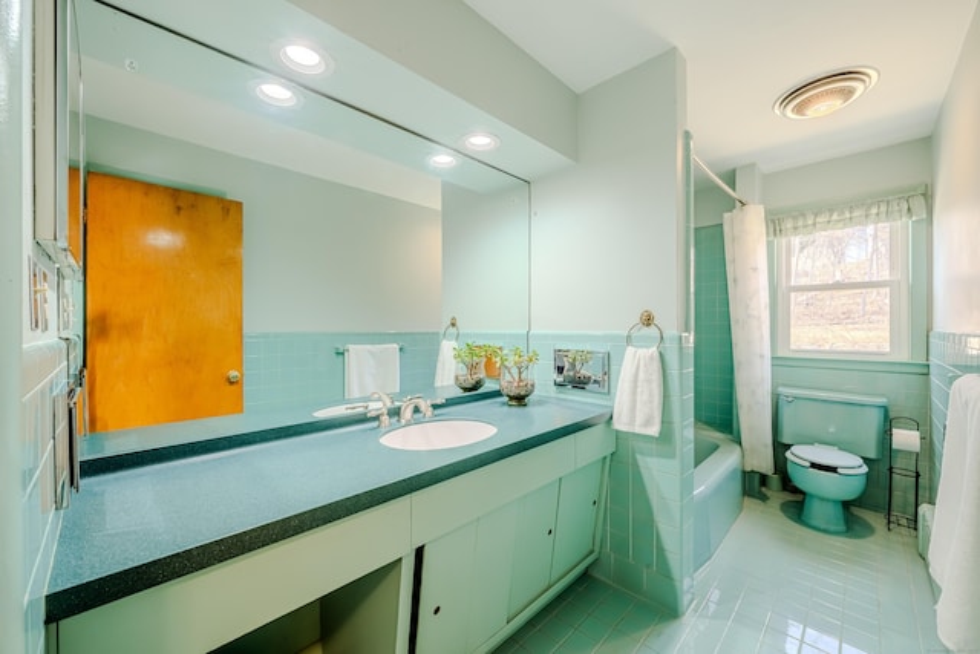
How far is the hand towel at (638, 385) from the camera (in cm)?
168.0
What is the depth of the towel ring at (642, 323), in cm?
171.0
